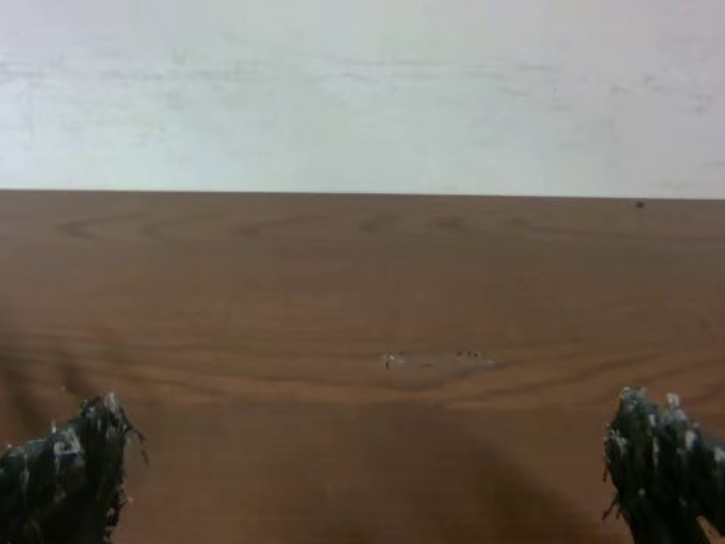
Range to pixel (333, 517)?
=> 256 mm.
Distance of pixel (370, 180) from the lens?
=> 607 mm.
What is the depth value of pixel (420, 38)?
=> 525 mm.
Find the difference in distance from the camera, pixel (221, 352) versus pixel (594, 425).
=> 52 mm.
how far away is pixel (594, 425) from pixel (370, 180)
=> 388 mm.
